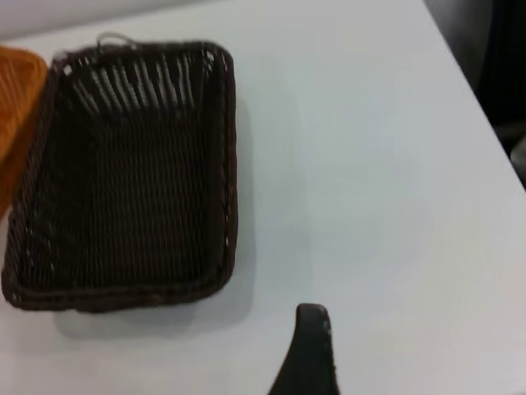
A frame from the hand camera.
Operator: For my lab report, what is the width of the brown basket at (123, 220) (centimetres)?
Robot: 20.8 centimetres
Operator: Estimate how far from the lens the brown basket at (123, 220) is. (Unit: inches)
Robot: 21.7 inches
